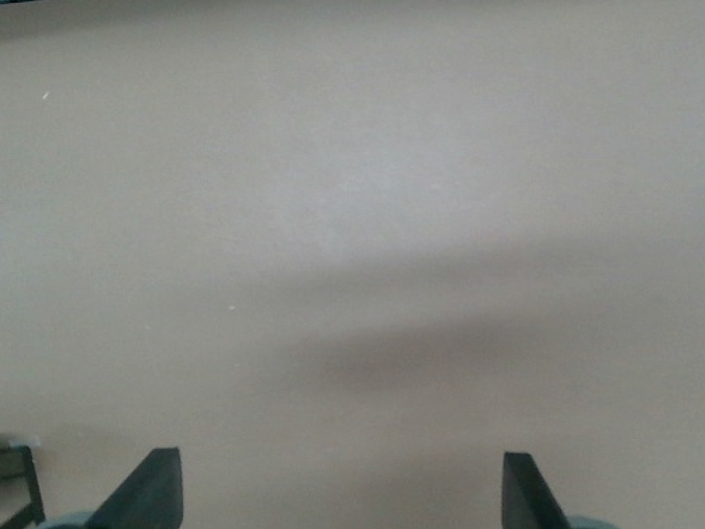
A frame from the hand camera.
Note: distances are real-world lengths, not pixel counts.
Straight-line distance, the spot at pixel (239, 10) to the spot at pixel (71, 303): 0.336 meters.
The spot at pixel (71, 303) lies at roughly 0.565 meters from the camera.
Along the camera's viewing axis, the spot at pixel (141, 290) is 0.559 meters out.
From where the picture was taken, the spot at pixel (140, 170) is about 0.549 meters away.
